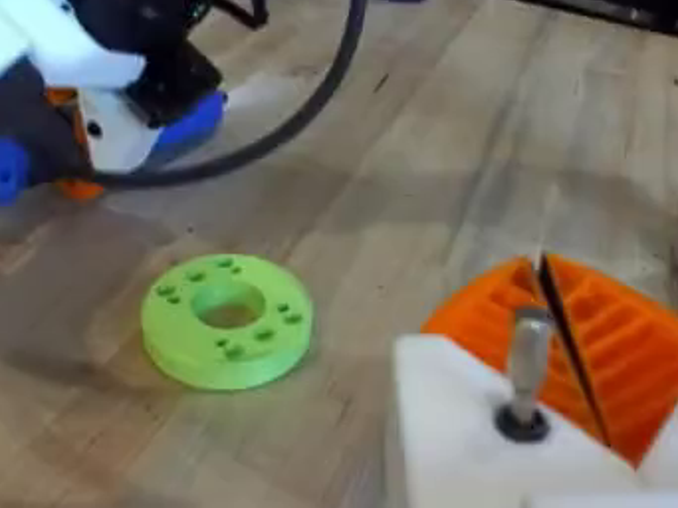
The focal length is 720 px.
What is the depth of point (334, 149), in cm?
56.3
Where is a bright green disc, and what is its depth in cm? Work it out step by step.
Location: (228, 318)
Opposite edges: (143, 322), (312, 322)
Span in pixels = 312 − 143 = 169 px
Real span ≈ 8.5 cm
Depth = focal length × real span / span in pixels = 720 × 8.5 / 169 = 36.2 cm
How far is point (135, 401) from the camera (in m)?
0.347
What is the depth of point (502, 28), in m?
0.834
